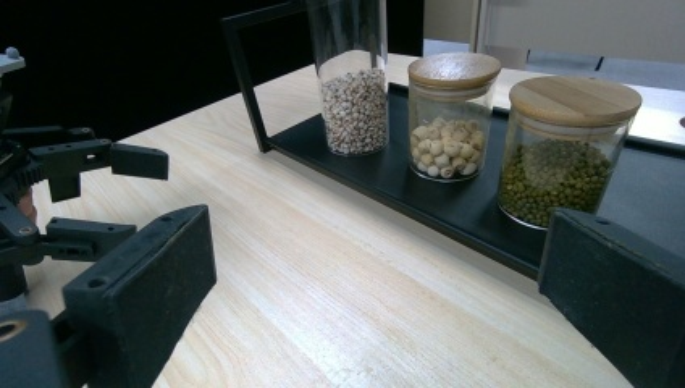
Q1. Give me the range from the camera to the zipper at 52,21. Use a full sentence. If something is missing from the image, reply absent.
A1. absent

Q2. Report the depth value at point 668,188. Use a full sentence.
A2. In camera coordinates, point 668,188 has a depth of 27.3 cm.

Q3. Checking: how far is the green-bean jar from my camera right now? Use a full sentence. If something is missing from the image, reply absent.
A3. Along the camera's viewing axis, the green-bean jar is 22.2 cm out.

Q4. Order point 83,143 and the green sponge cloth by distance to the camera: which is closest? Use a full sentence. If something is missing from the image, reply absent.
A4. absent

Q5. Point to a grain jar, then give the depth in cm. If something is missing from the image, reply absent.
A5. 353,97, 33.6 cm

